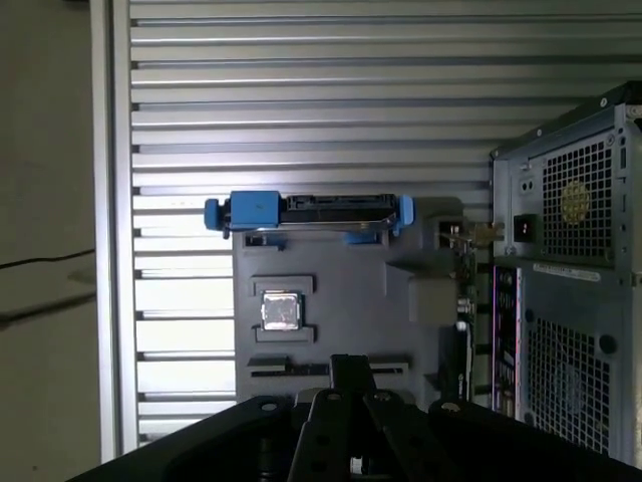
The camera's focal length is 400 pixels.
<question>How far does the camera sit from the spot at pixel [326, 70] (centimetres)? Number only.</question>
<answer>37.4</answer>
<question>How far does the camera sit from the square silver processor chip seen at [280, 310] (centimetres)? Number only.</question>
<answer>35.8</answer>
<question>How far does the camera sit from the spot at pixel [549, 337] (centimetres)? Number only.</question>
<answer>28.1</answer>
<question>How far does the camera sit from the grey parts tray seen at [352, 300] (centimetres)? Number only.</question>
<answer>37.0</answer>
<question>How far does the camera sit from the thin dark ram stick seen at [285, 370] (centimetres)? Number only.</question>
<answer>35.3</answer>
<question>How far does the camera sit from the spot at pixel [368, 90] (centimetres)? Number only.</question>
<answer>37.5</answer>
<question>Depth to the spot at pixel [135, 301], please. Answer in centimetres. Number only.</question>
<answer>37.8</answer>
